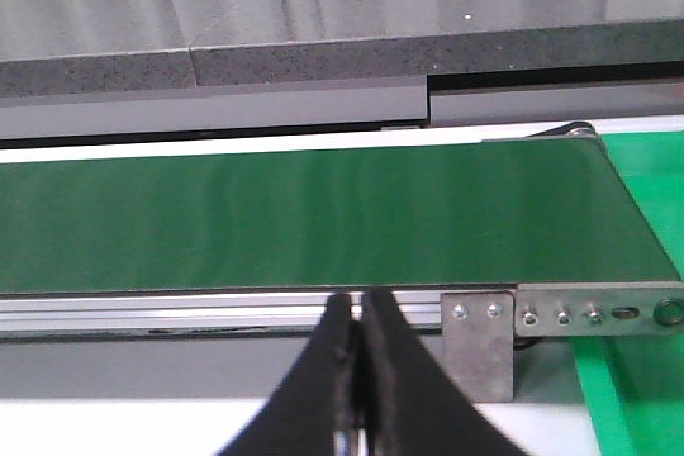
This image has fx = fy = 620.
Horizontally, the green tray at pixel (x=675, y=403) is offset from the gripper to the right.
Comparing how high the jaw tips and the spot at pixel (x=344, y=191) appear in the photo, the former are lower.
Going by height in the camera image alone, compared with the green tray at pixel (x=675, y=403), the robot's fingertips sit higher.
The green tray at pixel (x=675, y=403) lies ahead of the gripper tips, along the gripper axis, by 14 centimetres.
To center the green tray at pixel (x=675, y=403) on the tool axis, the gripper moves 15 centimetres to the right and 14 centimetres down.
